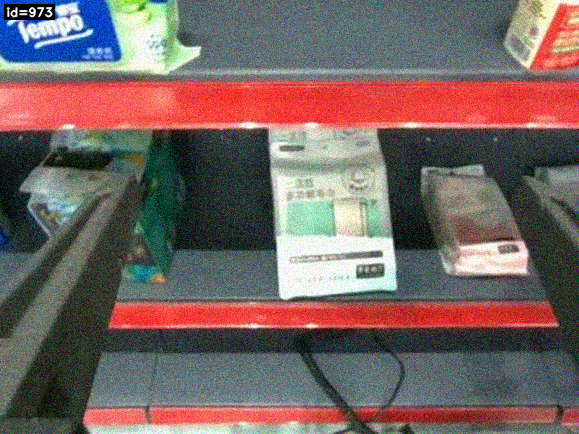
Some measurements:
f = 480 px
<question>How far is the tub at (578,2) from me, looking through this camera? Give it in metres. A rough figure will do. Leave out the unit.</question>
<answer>0.35</answer>
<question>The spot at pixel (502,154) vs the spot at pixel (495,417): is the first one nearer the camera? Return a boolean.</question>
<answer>True</answer>
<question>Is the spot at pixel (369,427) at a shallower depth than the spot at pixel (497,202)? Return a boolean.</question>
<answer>False</answer>
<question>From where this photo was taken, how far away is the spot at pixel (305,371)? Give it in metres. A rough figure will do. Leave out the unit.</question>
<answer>1.05</answer>
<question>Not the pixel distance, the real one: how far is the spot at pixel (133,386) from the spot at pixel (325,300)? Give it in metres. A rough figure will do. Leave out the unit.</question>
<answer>0.56</answer>
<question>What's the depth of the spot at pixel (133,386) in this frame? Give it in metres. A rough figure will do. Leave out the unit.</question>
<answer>1.04</answer>
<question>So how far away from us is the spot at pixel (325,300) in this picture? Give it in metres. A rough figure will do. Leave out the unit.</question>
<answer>0.71</answer>
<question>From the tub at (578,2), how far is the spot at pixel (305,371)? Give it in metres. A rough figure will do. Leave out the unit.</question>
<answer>0.88</answer>
